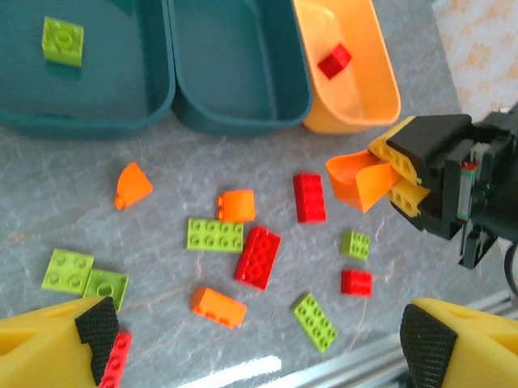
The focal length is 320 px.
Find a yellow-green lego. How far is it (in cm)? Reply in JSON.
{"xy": [310, 315], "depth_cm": 37.7}
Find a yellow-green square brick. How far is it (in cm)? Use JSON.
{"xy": [63, 36], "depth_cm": 30.1}
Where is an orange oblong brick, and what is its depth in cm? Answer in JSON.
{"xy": [209, 303], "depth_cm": 30.2}
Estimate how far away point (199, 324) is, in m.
0.325
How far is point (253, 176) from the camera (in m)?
0.394
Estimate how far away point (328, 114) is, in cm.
39.0
